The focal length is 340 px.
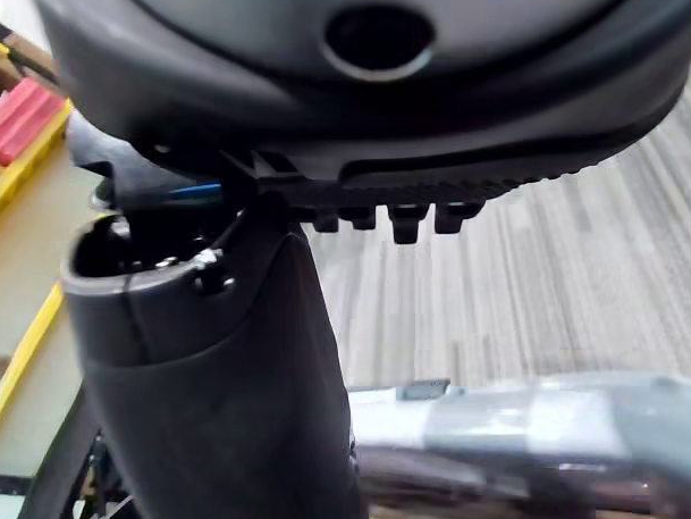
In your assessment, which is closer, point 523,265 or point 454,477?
point 454,477

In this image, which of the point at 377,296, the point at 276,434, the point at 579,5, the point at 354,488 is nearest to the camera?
the point at 579,5

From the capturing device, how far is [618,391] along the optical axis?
129 mm

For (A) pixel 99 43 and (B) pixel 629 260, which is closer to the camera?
(A) pixel 99 43

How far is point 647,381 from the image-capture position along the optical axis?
0.430 ft

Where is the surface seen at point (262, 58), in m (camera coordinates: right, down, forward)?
(-0.011, -0.027, 0.046)

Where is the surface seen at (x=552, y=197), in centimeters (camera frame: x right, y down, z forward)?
(46.1, -13.8, 75.4)

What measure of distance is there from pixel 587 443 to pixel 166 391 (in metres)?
0.142

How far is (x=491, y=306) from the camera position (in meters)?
0.763

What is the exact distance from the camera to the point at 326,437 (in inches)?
3.00

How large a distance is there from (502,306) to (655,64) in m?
0.774

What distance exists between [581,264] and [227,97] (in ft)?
2.544

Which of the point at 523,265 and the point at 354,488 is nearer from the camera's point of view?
the point at 354,488

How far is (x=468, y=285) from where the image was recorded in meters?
0.828

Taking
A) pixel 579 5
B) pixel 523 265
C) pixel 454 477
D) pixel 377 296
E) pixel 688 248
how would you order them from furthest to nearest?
pixel 377 296 → pixel 523 265 → pixel 688 248 → pixel 454 477 → pixel 579 5

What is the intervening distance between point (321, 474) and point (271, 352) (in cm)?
3.5

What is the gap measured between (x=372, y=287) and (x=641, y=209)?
2.248 ft

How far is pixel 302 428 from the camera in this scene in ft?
0.228

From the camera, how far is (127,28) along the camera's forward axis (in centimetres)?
4.3

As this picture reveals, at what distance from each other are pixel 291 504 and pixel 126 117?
77 millimetres

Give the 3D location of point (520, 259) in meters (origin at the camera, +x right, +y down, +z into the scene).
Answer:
(0.391, 0.001, 0.755)

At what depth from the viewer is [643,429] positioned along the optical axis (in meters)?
0.112

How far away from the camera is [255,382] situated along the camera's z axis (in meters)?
0.059
